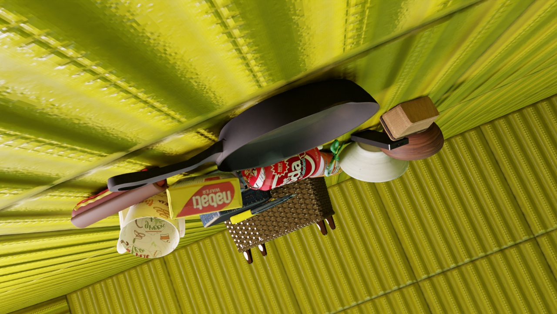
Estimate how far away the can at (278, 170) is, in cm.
72.1
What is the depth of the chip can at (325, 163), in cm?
103.9
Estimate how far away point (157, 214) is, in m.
0.69
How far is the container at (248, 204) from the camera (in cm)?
100.6
